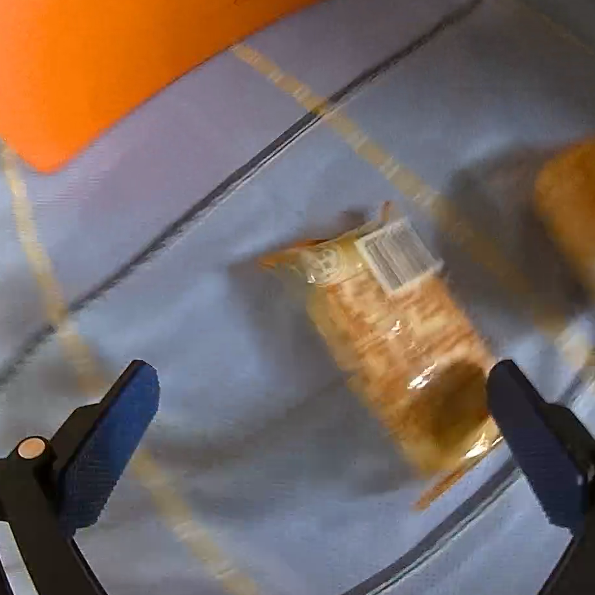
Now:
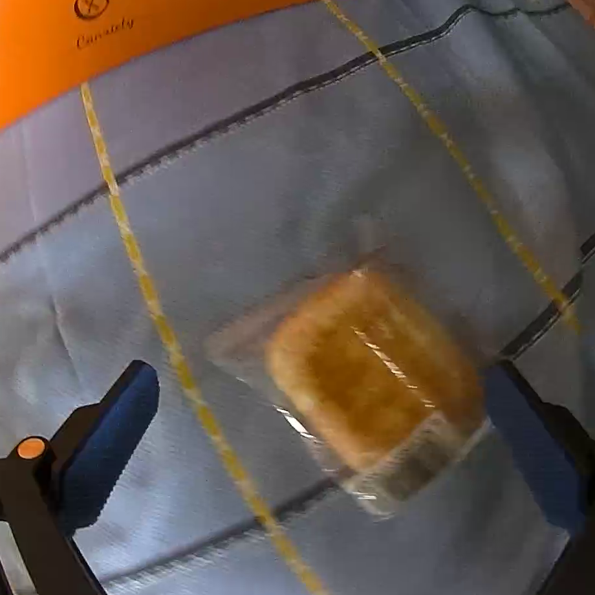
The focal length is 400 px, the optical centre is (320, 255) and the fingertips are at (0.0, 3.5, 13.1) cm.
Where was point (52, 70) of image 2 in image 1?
[210, 28]
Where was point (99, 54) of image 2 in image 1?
[255, 10]
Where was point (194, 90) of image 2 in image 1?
[358, 34]
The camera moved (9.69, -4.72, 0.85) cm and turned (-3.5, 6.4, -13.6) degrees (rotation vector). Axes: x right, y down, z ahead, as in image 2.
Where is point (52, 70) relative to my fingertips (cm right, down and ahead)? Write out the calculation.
Same point in image 1: (210, 28)
Lens distortion: too large to triangulate
Depth by eye ≈ 16.5 cm
Right of the camera ≈ -14.7 cm
Down from the camera ≈ -10.1 cm
From the fingertips = (right, down, depth) - fingertips = (-14.7, -10.1, 16.5) - (0.0, 3.5, 13.1) = (-14.7, -13.6, 3.4) cm
If I closed now, would that point be between the fingertips? no
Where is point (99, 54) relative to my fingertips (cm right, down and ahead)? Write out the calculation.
Same point in image 1: (255, 10)
Lens distortion: too large to triangulate
Depth by eye ≈ 17.5 cm
Right of the camera ≈ -12.2 cm
Down from the camera ≈ -11.1 cm
From the fingertips = (right, down, depth) - fingertips = (-12.2, -11.1, 17.5) - (0.0, 3.5, 13.1) = (-12.2, -14.6, 4.4) cm
If I closed now, would that point be between the fingertips? no
